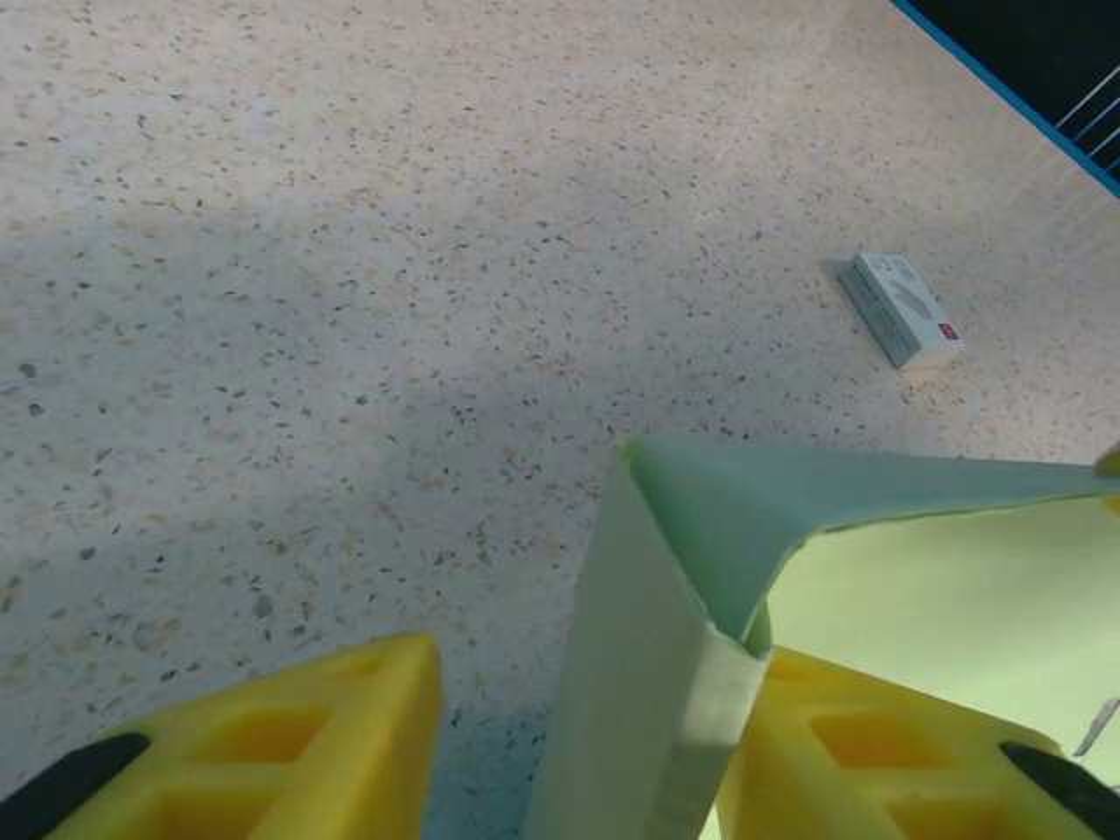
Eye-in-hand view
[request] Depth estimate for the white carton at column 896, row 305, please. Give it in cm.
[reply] Approximately 29.0 cm.
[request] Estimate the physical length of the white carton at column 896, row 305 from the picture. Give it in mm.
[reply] Approximately 60 mm.
